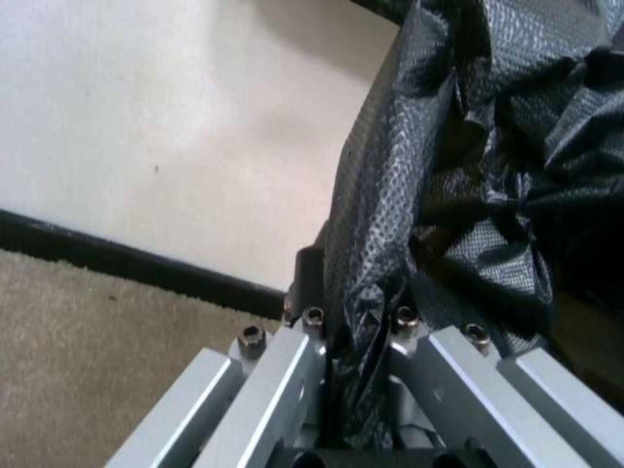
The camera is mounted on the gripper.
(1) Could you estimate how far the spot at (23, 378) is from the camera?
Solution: 363 millimetres
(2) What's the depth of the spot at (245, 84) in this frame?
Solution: 356 millimetres
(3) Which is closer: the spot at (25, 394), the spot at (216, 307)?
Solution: the spot at (25, 394)
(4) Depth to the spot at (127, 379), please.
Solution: 408 millimetres
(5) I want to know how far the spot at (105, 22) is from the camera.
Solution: 312 millimetres
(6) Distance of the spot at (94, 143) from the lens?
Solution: 375 millimetres
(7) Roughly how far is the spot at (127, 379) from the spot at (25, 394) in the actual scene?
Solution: 100 millimetres
